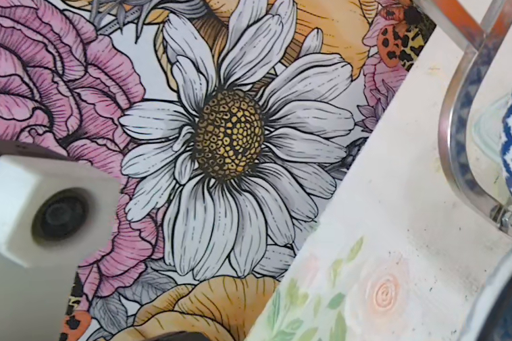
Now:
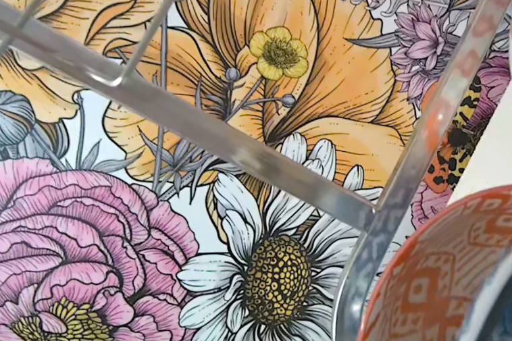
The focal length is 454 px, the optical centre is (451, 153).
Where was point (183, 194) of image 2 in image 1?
[127, 30]
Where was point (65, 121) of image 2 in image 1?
out of view
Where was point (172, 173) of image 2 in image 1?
[115, 4]
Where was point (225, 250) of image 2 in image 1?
[175, 99]
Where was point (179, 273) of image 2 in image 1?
[121, 117]
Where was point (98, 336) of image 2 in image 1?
hidden
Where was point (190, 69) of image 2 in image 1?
out of view
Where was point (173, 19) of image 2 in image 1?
out of view
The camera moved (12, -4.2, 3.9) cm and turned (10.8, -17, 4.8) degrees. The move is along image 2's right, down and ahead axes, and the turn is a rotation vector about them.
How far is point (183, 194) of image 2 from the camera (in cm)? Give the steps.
Match in image 1: (127, 30)
Lens distortion: small, but non-square pixels can throw off triangulation
Depth by eye ≈ 51.5 cm
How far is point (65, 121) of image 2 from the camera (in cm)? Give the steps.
Match in image 1: out of view, so can't triangulate
Depth by eye ≈ 47.3 cm
